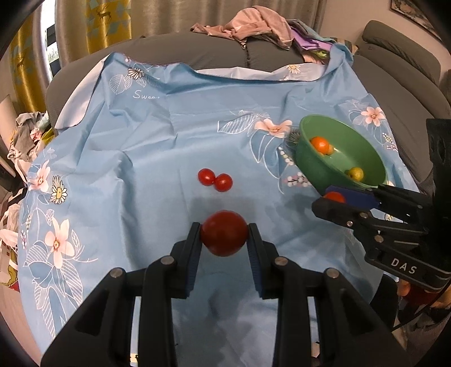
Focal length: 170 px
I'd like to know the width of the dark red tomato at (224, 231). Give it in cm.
3.0
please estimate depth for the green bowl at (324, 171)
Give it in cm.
22.7
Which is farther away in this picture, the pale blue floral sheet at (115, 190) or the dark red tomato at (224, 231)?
pale blue floral sheet
